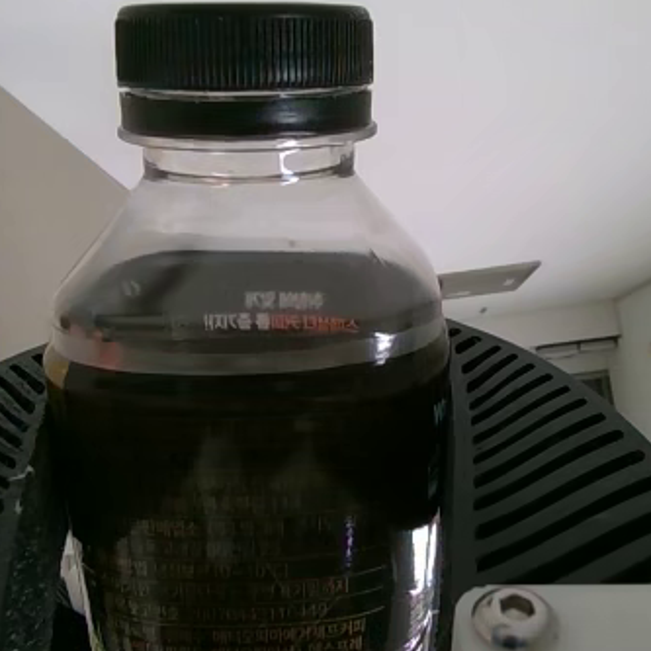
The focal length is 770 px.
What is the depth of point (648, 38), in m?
0.952
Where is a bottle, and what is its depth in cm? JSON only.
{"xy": [247, 356], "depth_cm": 9.4}
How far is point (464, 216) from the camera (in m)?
1.501
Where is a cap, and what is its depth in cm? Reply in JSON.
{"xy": [208, 71], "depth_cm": 9.7}
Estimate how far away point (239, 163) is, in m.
0.102
